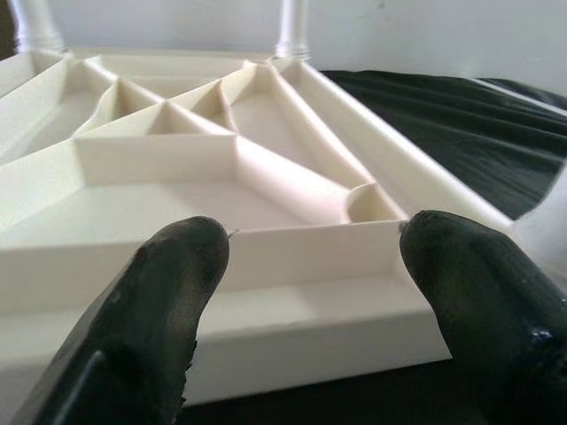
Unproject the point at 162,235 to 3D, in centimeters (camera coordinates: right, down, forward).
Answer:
(-2.8, 0.5, 8.1)

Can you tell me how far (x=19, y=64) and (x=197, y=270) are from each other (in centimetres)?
44.6

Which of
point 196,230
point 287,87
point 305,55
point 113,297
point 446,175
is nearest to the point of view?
point 113,297

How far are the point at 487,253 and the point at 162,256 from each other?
0.211 ft

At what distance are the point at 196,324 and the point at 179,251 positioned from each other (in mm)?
19

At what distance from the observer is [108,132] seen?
0.229 metres

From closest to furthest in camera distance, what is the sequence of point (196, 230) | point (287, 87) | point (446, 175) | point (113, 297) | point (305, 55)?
point (113, 297) → point (196, 230) → point (446, 175) → point (287, 87) → point (305, 55)

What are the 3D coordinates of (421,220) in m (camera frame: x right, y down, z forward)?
(0.037, 0.002, 0.097)

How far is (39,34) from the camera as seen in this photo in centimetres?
40.6

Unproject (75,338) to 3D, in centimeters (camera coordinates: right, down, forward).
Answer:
(-3.4, 2.1, 5.8)

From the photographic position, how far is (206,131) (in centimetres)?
25.4

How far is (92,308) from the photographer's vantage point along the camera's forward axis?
0.061 meters

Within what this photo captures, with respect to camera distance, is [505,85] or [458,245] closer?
[458,245]

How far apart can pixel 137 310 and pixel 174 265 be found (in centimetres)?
1.4

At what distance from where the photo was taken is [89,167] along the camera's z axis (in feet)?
0.719

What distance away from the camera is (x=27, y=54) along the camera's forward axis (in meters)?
0.400

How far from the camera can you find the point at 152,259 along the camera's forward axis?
2.76 inches

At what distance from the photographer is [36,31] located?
0.402 m

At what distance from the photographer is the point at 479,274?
6.9cm

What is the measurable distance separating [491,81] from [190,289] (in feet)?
2.586

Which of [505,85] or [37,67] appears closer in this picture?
[37,67]

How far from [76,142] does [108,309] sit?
185mm

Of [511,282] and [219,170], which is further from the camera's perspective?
[219,170]
